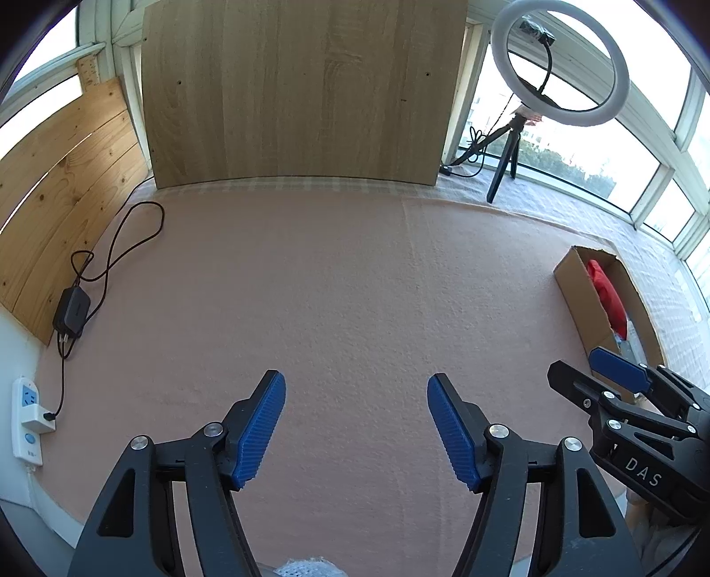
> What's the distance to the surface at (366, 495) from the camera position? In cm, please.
20.4 cm
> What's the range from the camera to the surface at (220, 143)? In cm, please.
40.4 cm
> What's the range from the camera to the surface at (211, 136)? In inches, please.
15.4 in
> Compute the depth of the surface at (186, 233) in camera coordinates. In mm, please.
363 mm
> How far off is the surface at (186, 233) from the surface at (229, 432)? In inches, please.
15.6 in
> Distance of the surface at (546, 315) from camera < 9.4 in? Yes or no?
No
